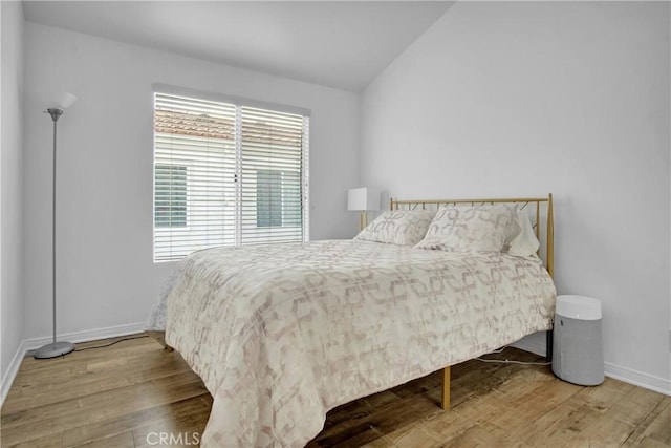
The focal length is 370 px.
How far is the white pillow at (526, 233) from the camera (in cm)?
254.3
